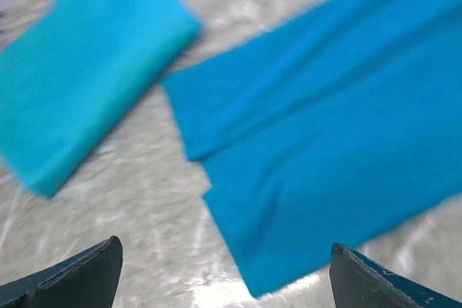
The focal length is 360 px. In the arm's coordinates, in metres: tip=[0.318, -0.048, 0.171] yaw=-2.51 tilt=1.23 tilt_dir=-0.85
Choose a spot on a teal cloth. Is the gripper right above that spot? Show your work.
Teal cloth: pixel (47, 97)
Going straight down, the gripper lands at: (276, 292)
Offset right in the image: about -0.238 m
Offset up in the image: about 0.204 m
Image right, in the arm's axes = (cos(yaw), sin(yaw)) = (cos(-2.51), sin(-2.51)) = (-0.807, -0.590)
Image up, in the arm's axes = (-sin(yaw), cos(yaw)) = (0.590, -0.807)
Move = offset right * image right + offset up * image up = -0.238 * (-0.807, -0.590) + 0.204 * (0.590, -0.807) = (0.312, -0.024) m
Goal = tip + move = (0.318, -0.048) + (0.312, -0.024) = (0.630, -0.072) m
Distance to move = sqrt(0.312^2 + (-0.024)^2) = 0.313 m
Lined up (within 0.02 m)? 0.313 >= 0.02, so no
